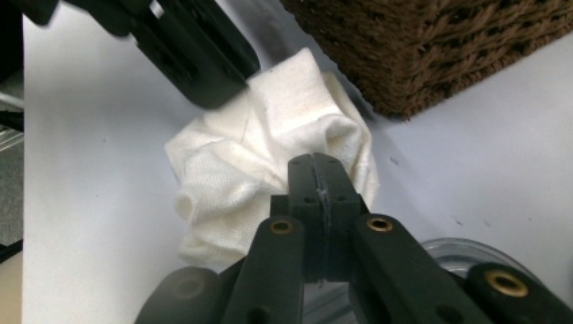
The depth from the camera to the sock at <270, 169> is 4in.
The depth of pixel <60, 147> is 7in.
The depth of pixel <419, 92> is 5in.
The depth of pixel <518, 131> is 5in.
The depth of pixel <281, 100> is 4in.
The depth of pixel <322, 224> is 3in.
